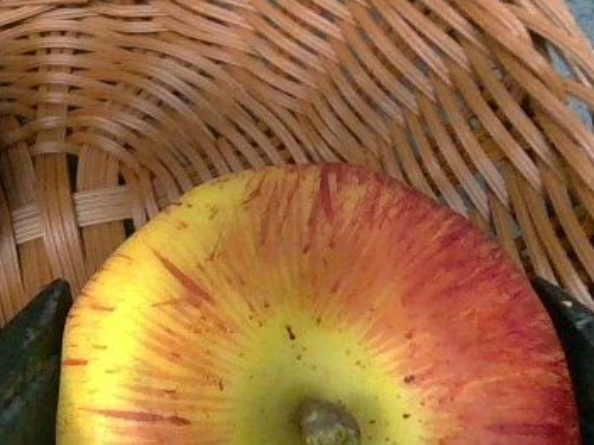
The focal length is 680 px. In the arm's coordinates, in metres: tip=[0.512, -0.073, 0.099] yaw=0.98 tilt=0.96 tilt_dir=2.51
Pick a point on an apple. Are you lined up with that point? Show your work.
Apple: pixel (322, 307)
Where the gripper would land, going straight down: (285, 290)
Error right in the image: about 0.000 m
Error up in the image: about -0.007 m
Image right, in the arm's axes = (cos(yaw), sin(yaw)) = (cos(0.98), sin(0.98)) = (0.557, 0.830)
Image up, in the arm's axes = (-sin(yaw), cos(yaw)) = (-0.830, 0.557)
Move = error right * image right + error up * image up = 0.000 * (0.557, 0.830) + (-0.007) * (-0.830, 0.557) = (0.006, -0.004) m
New position = tip + move = (0.512, -0.073) + (0.006, -0.004) = (0.518, -0.077) m
Length of the move = sqrt(0.006^2 + (-0.004)^2) = 0.007 m
Lined up (within 0.02 m)? 0.007 < 0.02, so yes
